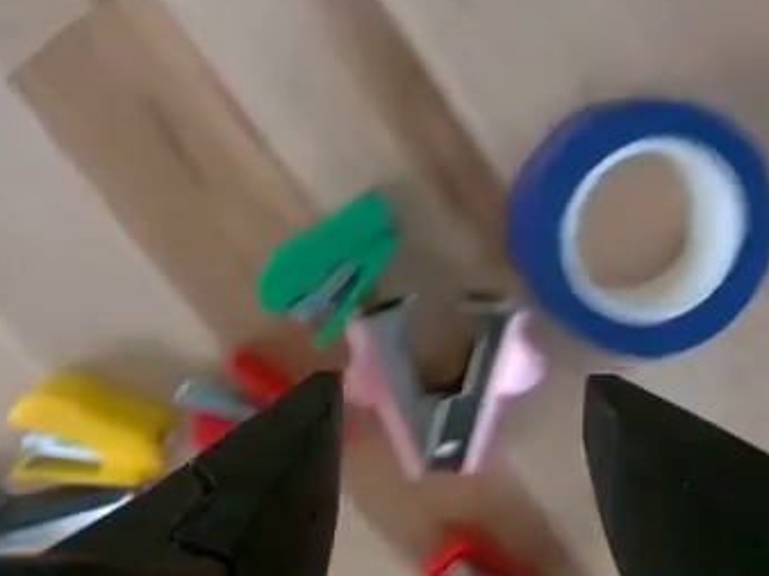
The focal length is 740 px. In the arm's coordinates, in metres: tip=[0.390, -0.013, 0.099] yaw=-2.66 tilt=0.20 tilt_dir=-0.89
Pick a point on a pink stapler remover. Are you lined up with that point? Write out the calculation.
Pink stapler remover: pixel (394, 390)
Going straight down, the gripper lands at: (464, 309)
Gap right in the image ≈ -0.019 m
Gap up in the image ≈ -0.018 m
Image right, in the arm's axes = (cos(yaw), sin(yaw)) = (cos(-2.66), sin(-2.66)) = (-0.886, -0.463)
Image up, in the arm's axes = (-sin(yaw), cos(yaw)) = (0.463, -0.886)
Move = gap right · image right + gap up · image up = -0.019 · (-0.886, -0.463) + (-0.018) · (0.463, -0.886) = (0.008, 0.025) m
New position = tip + move = (0.390, -0.013) + (0.008, 0.025) = (0.398, 0.012) m
Length of the move = √(0.008² + 0.025²) = 0.026 m
Lined up (within 0.02 m)? 0.026 ≥ 0.02, so no
